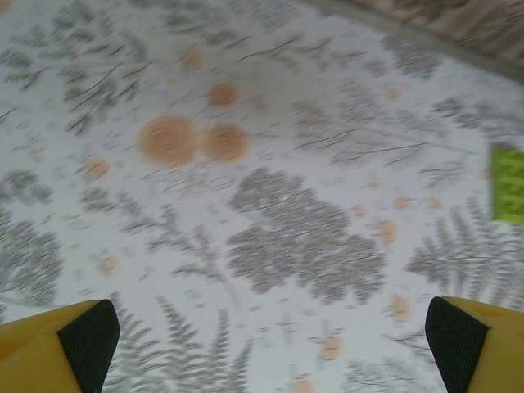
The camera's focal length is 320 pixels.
Robot, is the lime green studded brick under 6 inches from your finger tips? (Y/N)

N

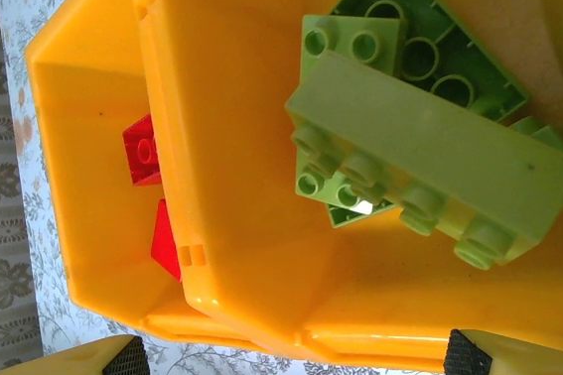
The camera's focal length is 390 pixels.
Robot, is the lime green lego at (x=471, y=179) under 1 inch from your finger tips? (Y/N)

N

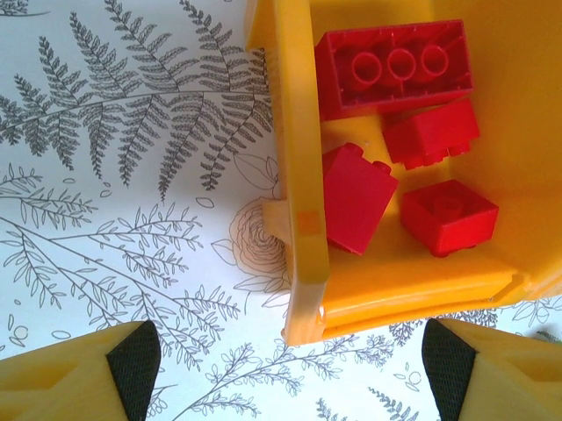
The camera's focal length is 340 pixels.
Robot, is the red lego at (x=445, y=215) under 2 inches from your finger tips? (Y/N)

N

